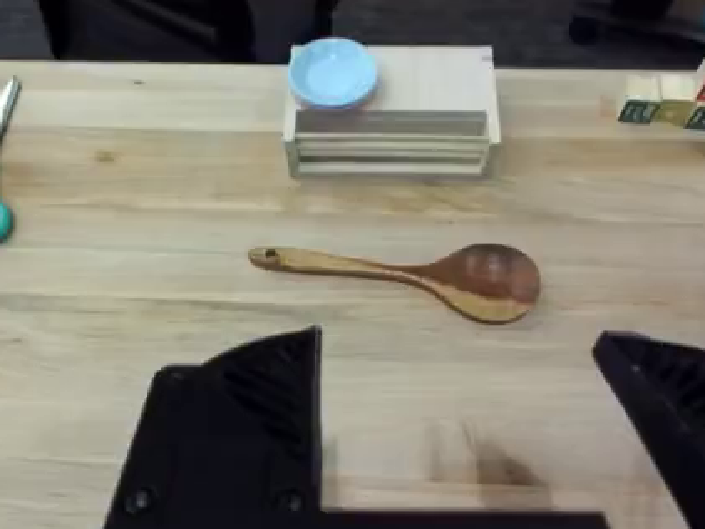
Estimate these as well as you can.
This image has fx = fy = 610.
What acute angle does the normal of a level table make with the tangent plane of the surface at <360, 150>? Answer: 1 deg
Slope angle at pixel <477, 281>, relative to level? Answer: 5 deg
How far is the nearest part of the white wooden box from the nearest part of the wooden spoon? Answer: 3 inches
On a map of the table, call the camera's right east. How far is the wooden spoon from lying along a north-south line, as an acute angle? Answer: 89 deg
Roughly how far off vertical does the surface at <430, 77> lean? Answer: 90 deg
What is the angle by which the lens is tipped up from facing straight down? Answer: 28 deg
